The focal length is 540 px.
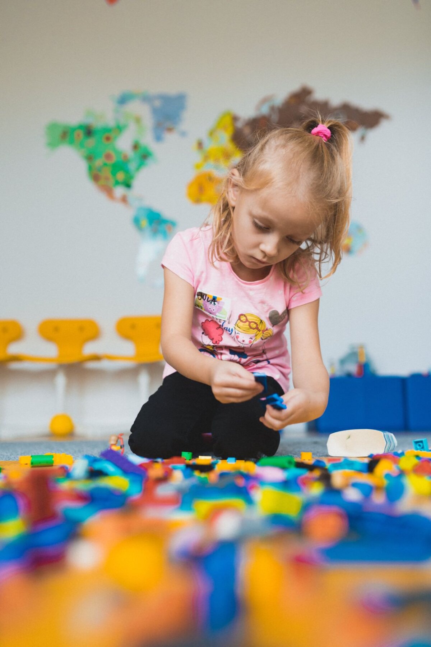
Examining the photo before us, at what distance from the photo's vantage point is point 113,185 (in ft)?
9.41

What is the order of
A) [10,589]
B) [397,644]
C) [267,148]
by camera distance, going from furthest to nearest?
[267,148] > [10,589] > [397,644]

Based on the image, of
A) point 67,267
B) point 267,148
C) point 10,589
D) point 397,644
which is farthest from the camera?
point 67,267

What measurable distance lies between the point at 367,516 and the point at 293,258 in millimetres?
707

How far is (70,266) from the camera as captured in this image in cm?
285

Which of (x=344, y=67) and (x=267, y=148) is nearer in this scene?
(x=267, y=148)

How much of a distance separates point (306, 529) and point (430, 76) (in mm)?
3119

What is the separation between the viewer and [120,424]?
2.76 m

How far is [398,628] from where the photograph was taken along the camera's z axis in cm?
28

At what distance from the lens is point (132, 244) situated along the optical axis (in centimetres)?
285

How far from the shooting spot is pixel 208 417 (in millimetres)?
1152

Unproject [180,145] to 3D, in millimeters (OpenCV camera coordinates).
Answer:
(-188, -951, 2889)

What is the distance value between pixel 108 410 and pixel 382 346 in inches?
57.5

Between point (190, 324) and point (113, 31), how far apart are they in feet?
8.16

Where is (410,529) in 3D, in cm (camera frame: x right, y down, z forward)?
(15, 16, 43)

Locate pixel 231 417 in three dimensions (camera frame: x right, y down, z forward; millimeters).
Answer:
(31, 184, 1054)

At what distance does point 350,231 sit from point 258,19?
1.26 metres

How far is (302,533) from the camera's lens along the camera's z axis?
0.43m

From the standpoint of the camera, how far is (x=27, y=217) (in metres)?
2.87

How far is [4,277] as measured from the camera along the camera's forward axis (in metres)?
2.82

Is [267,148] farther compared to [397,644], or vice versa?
[267,148]

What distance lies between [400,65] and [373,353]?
5.15 feet

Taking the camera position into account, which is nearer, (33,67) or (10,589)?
(10,589)
